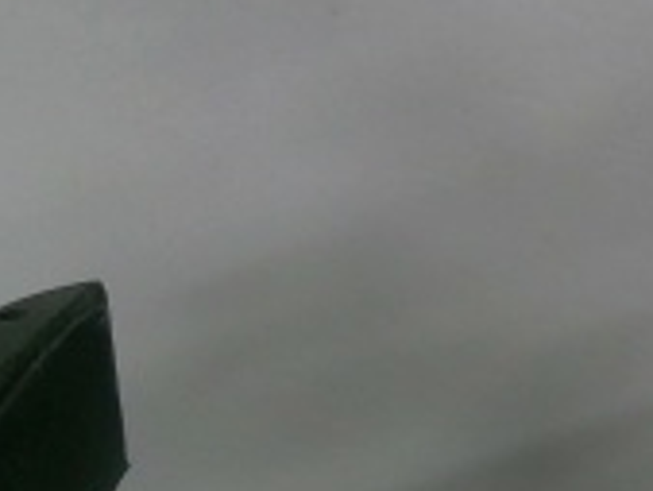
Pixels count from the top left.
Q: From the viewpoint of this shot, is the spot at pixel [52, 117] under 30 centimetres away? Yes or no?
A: Yes
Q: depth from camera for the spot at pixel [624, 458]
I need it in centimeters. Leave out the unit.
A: 16.1
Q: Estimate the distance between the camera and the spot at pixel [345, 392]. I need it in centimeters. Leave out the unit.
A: 15.9
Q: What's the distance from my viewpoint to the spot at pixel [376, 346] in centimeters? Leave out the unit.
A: 15.7
